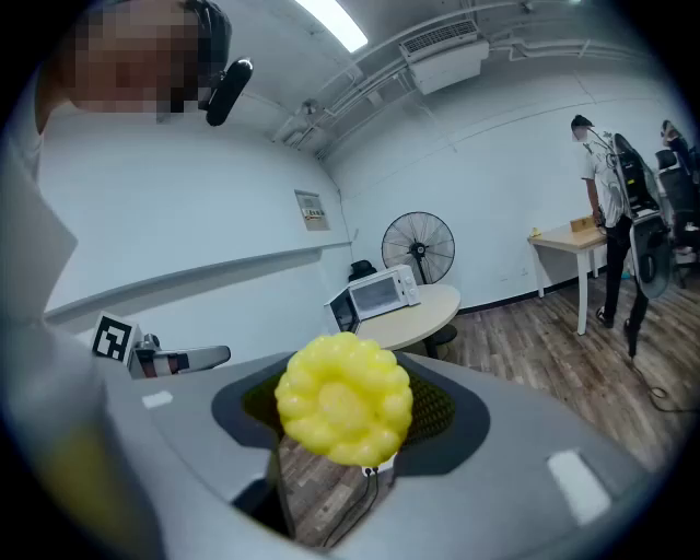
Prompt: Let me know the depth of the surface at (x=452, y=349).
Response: 1.41 meters

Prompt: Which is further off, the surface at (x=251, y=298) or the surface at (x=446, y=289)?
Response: The surface at (x=251, y=298)

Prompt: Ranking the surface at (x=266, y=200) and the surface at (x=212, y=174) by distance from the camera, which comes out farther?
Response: The surface at (x=266, y=200)

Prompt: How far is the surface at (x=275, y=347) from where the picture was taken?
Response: 1.32 meters

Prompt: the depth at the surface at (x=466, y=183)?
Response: 1.57 meters

